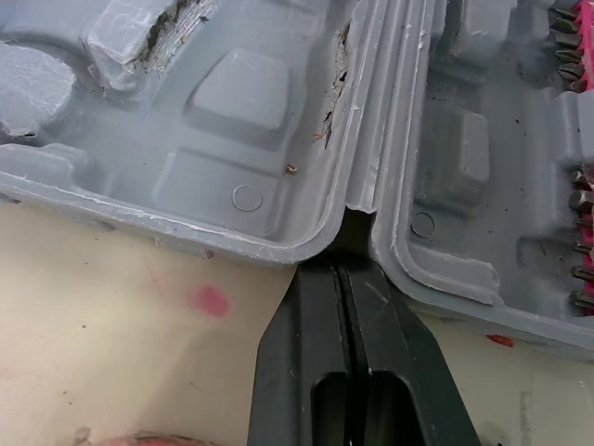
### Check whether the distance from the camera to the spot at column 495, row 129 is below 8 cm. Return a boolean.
False

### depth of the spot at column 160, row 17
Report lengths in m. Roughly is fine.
0.10 m.

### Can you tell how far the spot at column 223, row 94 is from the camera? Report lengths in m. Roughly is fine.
0.10 m.

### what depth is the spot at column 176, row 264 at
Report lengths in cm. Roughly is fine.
9 cm.

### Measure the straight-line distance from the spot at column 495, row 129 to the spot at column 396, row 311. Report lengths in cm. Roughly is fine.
8 cm.

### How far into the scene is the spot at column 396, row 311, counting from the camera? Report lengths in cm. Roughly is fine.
7 cm.

